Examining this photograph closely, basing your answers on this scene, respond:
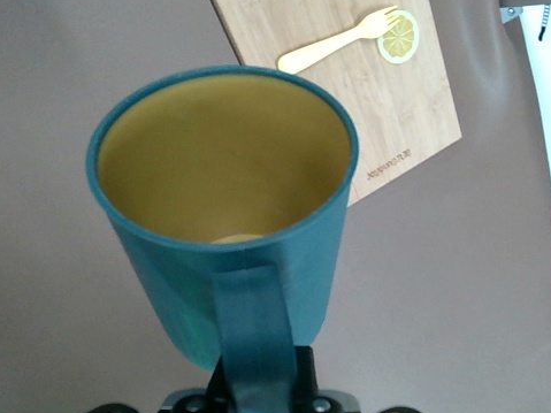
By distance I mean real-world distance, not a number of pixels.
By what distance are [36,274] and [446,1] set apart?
0.576 meters

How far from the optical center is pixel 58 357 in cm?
53.2

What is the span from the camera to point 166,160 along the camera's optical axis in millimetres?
168

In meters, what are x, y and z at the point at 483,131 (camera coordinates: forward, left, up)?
(0.636, -0.302, 0.109)

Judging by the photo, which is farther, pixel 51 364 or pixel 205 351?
pixel 51 364

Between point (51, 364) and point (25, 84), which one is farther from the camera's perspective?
point (51, 364)

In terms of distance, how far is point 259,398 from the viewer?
0.388ft

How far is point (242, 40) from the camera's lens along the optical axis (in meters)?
0.474

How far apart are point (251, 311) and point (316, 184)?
0.258ft

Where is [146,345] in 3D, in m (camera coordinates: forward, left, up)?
(0.567, 0.163, -0.177)

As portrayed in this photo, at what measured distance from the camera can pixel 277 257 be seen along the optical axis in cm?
11.7

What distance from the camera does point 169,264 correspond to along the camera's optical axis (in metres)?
0.119

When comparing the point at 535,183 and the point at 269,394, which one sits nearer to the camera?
the point at 269,394

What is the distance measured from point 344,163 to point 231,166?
57 mm

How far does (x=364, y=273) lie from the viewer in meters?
0.650

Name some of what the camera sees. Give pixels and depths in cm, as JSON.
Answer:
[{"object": "cup", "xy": [223, 203], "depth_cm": 20.0}, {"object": "board", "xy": [327, 8], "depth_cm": 49.2}]

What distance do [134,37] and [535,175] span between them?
2.063 feet

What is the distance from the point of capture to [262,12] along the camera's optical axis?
471mm
